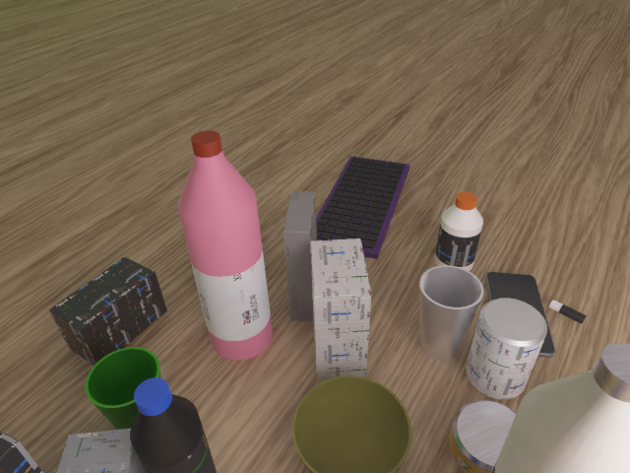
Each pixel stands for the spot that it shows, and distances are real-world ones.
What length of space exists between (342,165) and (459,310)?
55.0cm

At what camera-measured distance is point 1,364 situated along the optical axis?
674mm

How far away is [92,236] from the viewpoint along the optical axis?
89.0 centimetres

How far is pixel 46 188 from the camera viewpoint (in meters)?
1.021

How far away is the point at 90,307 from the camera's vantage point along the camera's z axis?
2.103 feet

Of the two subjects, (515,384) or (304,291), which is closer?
(515,384)

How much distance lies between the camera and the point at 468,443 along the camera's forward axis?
1.742 feet

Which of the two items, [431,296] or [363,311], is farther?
[431,296]

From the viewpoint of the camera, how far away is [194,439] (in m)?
0.458

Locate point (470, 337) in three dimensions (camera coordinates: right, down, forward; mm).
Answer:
(216, 141, 688)

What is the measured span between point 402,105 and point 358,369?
33.68 inches

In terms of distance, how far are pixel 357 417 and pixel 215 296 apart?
22.4cm

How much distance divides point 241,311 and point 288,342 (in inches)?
4.29

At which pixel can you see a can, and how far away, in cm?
[505,348], 55.1 cm

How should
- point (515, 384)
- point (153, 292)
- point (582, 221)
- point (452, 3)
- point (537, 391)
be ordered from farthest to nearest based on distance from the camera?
1. point (452, 3)
2. point (582, 221)
3. point (153, 292)
4. point (515, 384)
5. point (537, 391)

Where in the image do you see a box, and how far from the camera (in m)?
(340, 307), 0.553 m

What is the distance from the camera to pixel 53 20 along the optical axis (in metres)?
2.036

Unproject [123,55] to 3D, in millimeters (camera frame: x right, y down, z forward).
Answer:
(-646, -610, 1663)

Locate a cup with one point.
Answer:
[120, 383]

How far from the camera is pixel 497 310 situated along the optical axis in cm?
57.9
